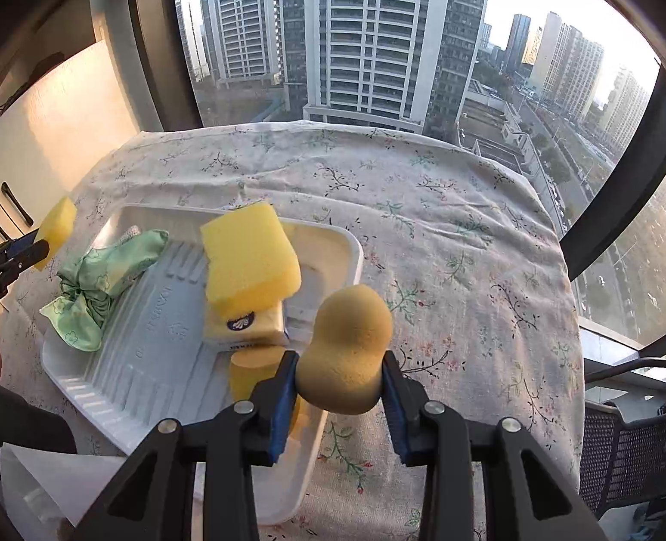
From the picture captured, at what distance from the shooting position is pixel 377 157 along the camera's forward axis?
0.294m

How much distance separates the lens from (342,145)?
0.308 metres

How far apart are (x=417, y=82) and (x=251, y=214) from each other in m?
0.560

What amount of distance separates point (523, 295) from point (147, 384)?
12.68 inches

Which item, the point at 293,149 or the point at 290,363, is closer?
the point at 290,363

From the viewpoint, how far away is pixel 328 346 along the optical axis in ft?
0.336

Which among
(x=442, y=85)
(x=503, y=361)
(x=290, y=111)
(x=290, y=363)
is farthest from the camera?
(x=290, y=111)

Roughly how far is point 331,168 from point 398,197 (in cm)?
8.3

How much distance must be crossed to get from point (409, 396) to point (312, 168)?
0.258m

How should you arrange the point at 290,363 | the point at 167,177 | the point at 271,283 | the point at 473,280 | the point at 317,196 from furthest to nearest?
the point at 167,177, the point at 317,196, the point at 473,280, the point at 271,283, the point at 290,363

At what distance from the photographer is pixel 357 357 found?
0.326 feet

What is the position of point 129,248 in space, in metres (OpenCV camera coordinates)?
(-0.162, -0.021, 0.165)

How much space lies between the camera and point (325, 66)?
0.480 m

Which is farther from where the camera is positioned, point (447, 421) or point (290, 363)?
point (290, 363)

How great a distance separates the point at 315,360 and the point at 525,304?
0.650 ft

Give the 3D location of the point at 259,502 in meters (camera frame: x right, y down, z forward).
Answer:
(-0.042, 0.126, 0.098)

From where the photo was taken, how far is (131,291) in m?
0.194

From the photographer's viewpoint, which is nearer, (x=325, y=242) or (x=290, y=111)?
(x=325, y=242)

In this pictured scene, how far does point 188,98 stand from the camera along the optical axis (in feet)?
1.729

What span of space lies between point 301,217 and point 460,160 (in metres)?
0.219

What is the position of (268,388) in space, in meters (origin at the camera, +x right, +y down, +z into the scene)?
(-0.024, 0.043, 0.088)

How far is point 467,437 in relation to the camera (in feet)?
0.192

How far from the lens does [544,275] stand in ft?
0.667
